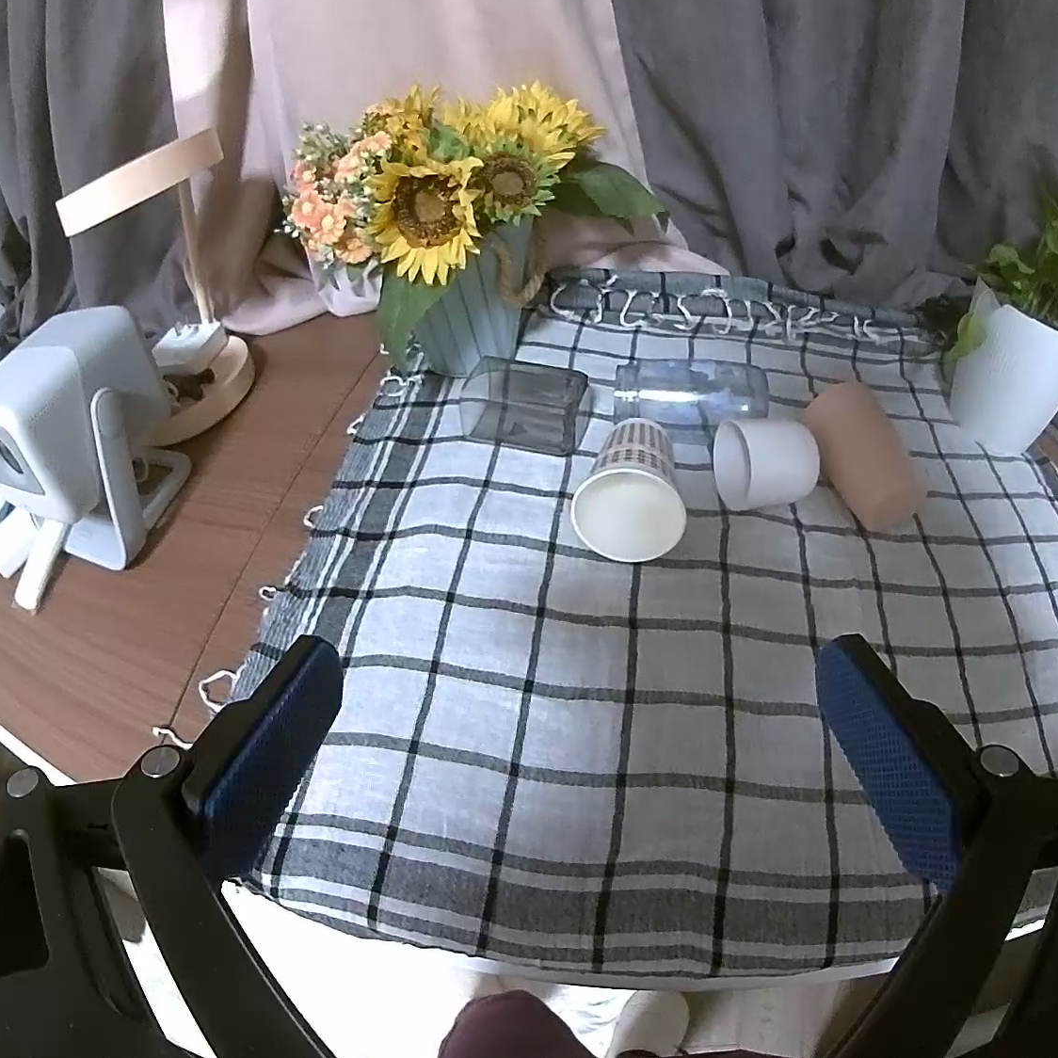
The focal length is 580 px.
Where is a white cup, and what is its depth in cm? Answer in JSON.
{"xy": [766, 462], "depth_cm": 38.8}
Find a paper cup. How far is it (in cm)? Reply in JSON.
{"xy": [632, 490], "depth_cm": 36.2}
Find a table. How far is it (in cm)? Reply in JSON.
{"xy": [115, 608], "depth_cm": 35.2}
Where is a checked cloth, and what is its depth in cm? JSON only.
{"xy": [585, 683], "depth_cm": 32.9}
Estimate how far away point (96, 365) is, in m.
0.318
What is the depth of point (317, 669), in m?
0.093
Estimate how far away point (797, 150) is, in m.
0.487
